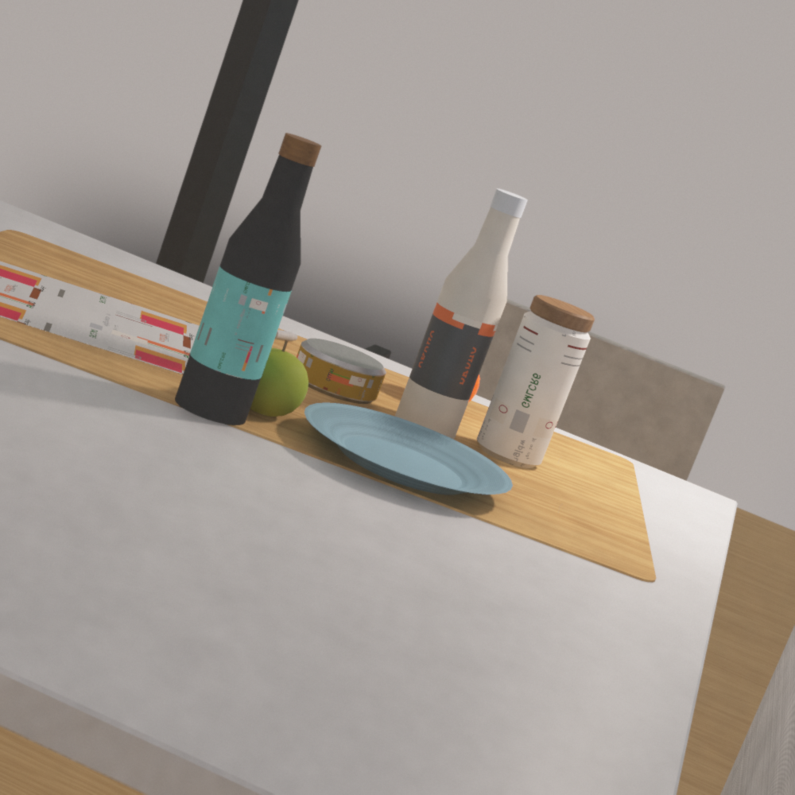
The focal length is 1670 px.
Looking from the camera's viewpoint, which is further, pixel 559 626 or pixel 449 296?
pixel 449 296

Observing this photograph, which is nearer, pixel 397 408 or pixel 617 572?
pixel 617 572

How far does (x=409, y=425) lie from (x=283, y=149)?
29.8 cm

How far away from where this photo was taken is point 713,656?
13.604 feet

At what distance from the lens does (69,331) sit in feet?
4.69

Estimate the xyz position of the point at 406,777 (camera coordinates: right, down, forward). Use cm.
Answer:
(0.5, 18.9, 83.1)

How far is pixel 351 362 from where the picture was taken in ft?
5.08

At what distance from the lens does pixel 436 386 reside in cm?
152.4

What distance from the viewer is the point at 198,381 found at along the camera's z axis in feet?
4.33

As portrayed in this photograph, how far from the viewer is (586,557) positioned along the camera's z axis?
1327 millimetres

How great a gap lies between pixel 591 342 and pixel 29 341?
11.652 ft

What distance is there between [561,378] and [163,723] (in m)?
0.79

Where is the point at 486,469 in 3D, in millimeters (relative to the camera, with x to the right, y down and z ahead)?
(77, 62, 1426)

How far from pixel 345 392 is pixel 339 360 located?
3.0 centimetres

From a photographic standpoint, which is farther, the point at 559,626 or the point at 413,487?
the point at 413,487

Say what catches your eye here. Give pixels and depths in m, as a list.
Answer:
- jar [535,381]: 1.516 m
- bottle [463,324]: 1.511 m

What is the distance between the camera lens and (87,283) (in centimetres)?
163.8

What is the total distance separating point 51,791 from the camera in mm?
2403
